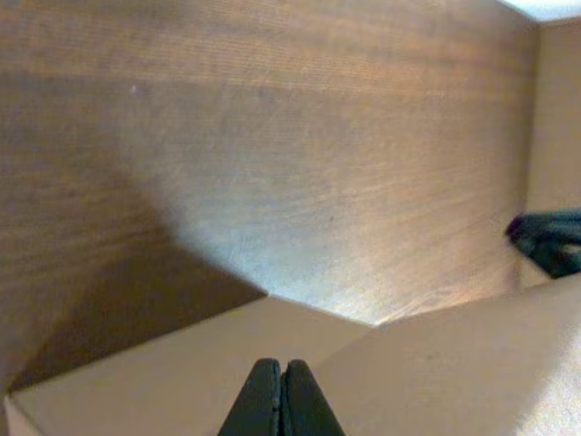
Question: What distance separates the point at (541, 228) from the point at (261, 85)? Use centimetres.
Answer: 20.7 cm

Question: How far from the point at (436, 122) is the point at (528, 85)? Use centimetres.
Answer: 39.9 cm

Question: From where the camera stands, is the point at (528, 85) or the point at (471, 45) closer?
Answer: The point at (471, 45)

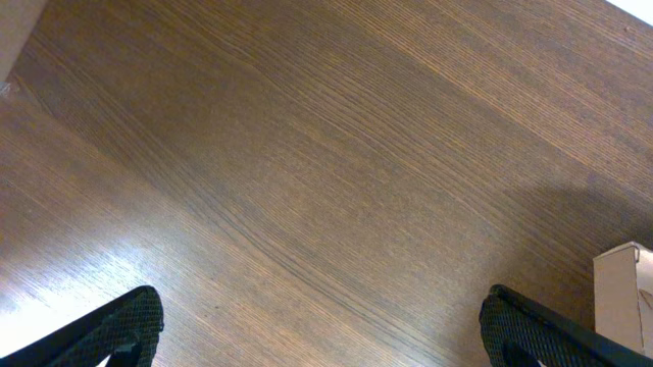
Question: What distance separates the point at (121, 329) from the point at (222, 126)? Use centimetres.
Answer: 32.3 cm

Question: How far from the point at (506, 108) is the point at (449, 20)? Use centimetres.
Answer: 11.1 cm

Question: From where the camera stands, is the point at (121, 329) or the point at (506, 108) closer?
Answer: The point at (121, 329)

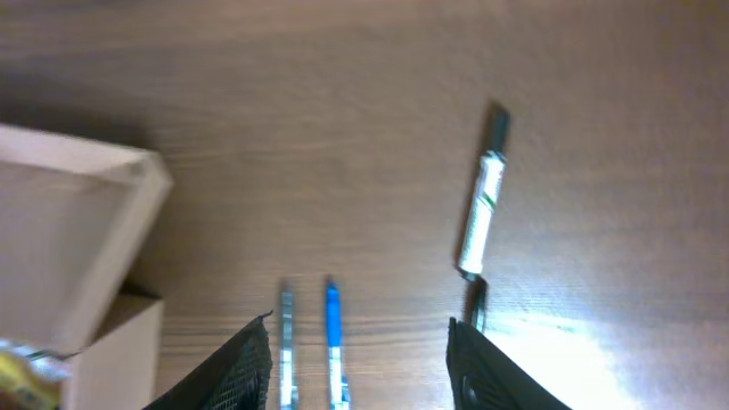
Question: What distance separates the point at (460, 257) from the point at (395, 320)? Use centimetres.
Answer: 7.9 cm

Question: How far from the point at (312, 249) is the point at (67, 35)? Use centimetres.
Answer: 27.1 cm

